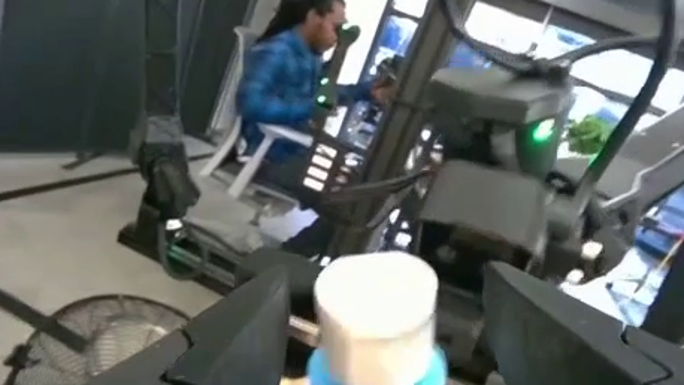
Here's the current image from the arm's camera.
Prompt: Camera-to-person @ <285, 63> range?
Response: About 194.9 cm.

Prompt: Camera-to-spot at pixel <517, 208> range?
Response: About 17.5 cm.

Prompt: Camera-to-spot at pixel <60, 173> range?
Response: About 259.2 cm.

Prompt: Camera-to-spot at pixel <596, 205> range?
Response: About 26.5 cm.

Prompt: Camera-to-spot at pixel <61, 346> range?
Response: About 99.2 cm.

Prompt: Camera-to-spot at pixel <9, 173> range?
Response: About 239.1 cm.

